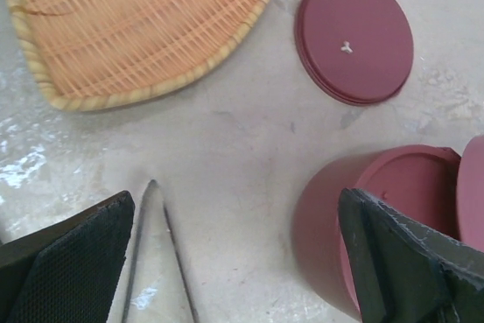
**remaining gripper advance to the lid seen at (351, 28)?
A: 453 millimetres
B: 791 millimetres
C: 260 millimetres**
C

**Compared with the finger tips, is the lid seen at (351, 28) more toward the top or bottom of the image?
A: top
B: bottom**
A

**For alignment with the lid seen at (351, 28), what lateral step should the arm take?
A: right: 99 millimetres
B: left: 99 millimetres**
A

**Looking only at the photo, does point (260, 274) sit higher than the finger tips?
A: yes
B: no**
B

